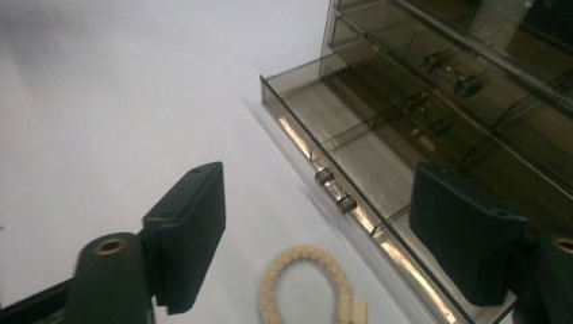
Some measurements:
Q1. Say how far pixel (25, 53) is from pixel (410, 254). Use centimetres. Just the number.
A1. 38.1

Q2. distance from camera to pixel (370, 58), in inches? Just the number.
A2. 8.6

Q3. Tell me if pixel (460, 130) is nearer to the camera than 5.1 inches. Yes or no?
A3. No.

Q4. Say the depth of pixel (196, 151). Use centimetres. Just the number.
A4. 22.9

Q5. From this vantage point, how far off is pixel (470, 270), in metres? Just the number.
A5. 0.075

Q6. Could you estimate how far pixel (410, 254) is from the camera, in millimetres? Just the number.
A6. 161

